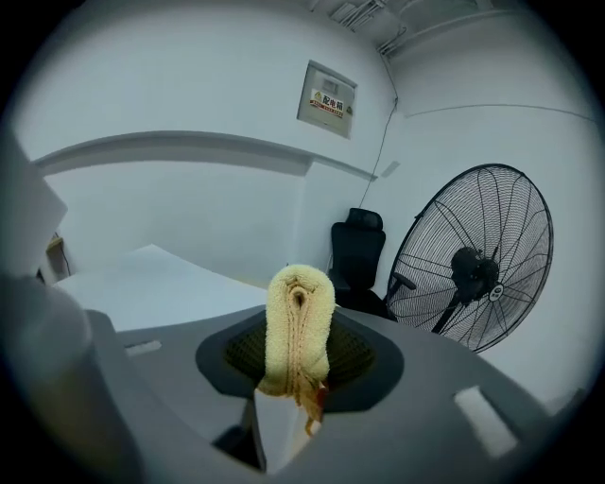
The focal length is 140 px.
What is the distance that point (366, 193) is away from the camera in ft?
3.947

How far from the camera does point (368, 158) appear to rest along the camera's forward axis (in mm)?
1074

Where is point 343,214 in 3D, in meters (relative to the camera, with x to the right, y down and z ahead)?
(0.361, -0.210, 1.203)

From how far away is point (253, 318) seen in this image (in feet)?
0.241

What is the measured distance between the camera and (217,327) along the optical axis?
60 millimetres

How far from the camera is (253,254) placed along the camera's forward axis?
113.7cm

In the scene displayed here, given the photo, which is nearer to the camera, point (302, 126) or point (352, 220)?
point (302, 126)

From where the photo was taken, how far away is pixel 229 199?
0.944 m

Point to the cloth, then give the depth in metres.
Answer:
[299, 325], 0.081 metres

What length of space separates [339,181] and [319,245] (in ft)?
1.818

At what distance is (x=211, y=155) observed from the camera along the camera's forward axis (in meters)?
0.800

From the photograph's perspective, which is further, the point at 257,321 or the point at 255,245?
the point at 255,245

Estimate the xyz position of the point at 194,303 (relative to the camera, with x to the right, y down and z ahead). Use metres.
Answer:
(-0.159, 0.097, 0.172)

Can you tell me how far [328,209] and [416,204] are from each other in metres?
0.713

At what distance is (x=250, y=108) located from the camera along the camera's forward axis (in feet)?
2.177

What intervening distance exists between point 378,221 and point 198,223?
141.9cm

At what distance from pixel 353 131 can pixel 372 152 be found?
26.4 cm

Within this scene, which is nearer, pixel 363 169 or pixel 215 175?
pixel 215 175
